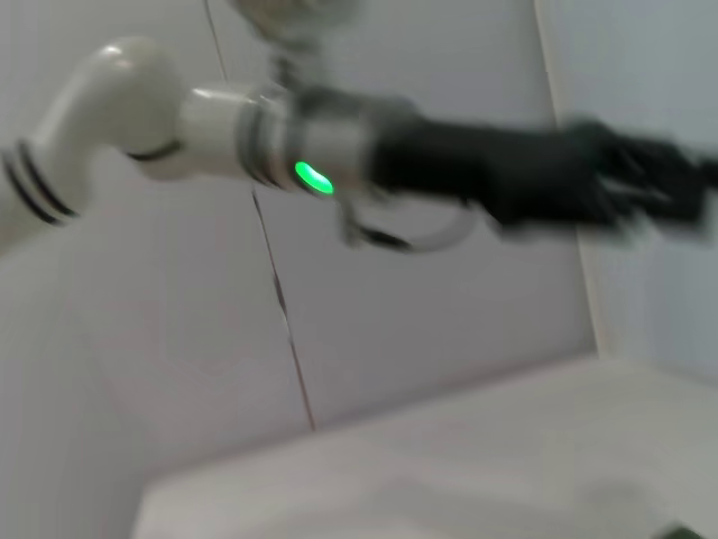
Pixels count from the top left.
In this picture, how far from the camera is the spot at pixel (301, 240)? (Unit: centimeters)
Its depth is about 87.1 cm.
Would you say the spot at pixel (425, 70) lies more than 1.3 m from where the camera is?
no
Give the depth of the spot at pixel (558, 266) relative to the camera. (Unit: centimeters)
Estimated at 95.7 cm.
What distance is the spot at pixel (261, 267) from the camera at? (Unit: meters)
Approximately 0.860 m.
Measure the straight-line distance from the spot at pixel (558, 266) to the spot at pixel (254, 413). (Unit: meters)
Just about 0.462 m.
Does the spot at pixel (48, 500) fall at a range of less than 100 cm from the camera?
yes
